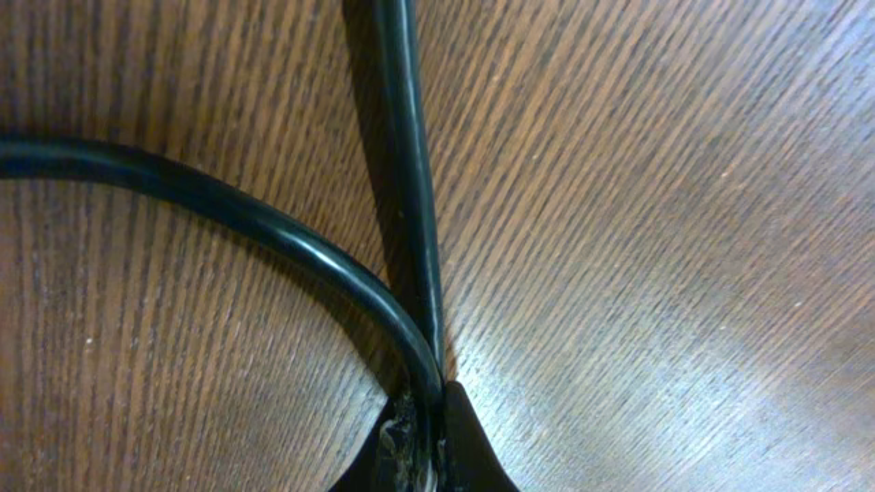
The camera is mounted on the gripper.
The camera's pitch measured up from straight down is 32°.
